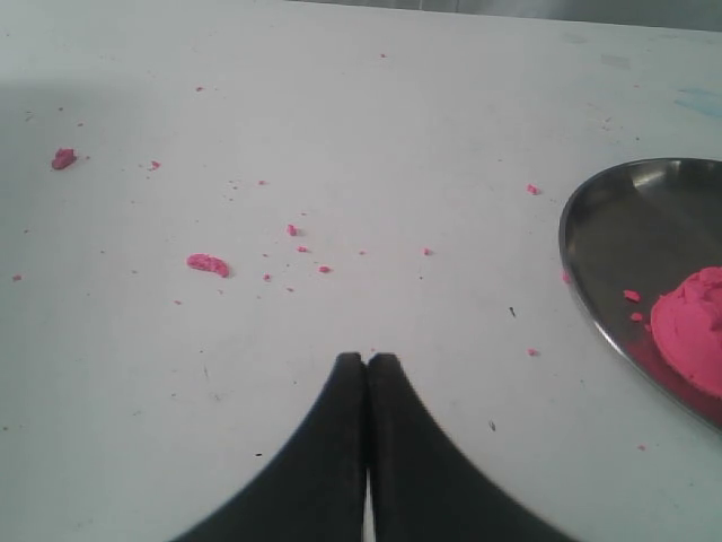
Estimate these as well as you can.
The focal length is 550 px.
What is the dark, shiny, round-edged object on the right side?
It looks like a shallow metal plate or pan, partly out of view.
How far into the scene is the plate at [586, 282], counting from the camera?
32.7 cm
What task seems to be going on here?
Possibly cleaning up scattered crumbs.
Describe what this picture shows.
A black gripper points over a white surface scattered with small pink crumbs, with a dark round metal dish holding a pink lump at the right edge.
